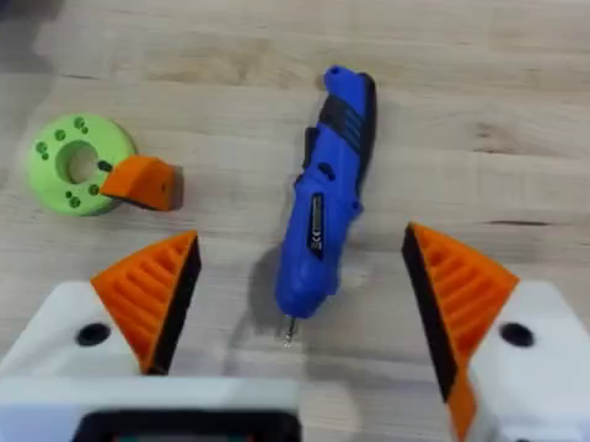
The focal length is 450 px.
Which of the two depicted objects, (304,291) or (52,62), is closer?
(304,291)

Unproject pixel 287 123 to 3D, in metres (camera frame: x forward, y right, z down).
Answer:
(0.396, -0.007, -0.087)

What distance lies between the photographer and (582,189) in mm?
379

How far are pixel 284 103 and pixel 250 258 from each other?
14.0 cm

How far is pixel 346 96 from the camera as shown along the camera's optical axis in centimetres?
36.0

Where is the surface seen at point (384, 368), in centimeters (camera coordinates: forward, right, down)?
(37.1, 7.3, 12.2)

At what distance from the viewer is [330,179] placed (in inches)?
13.68

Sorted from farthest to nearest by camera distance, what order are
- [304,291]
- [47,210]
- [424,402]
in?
1. [47,210]
2. [424,402]
3. [304,291]

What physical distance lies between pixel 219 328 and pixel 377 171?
0.625ft

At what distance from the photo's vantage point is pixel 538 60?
1.286 feet

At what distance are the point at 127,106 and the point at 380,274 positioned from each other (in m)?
0.270

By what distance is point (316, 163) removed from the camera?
1.157 ft

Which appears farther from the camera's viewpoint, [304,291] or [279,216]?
[279,216]

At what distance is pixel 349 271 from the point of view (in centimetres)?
38.0

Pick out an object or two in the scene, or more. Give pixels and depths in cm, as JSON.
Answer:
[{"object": "green disc", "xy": [75, 165], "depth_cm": 39.7}, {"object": "blue screwdriver", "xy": [322, 201], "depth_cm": 34.3}]

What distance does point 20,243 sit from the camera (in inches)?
15.54

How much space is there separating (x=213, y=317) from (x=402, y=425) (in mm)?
178

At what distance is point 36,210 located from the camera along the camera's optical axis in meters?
0.397
